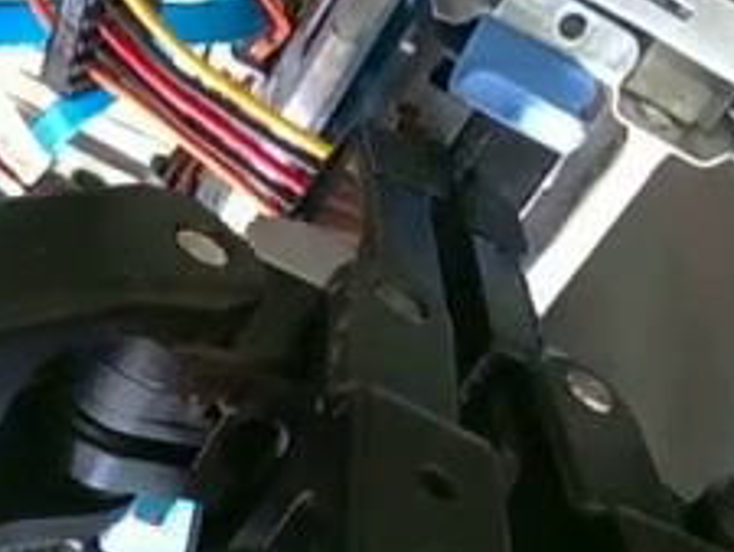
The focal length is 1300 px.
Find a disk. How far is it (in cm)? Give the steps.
Position in the image: (513, 89)
Endpoints: (456, 46), (591, 119)
Size in pixels = sqrt((591 - 456)^2 + (119 - 46)^2) = 153 px
Actual size: about 1.8 cm
Distance = focal length * actual size / size in pixels = 1300 * 1.8 / 153 = 15.3 cm
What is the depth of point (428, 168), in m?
0.16
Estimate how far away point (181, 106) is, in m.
0.16
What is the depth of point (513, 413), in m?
0.13
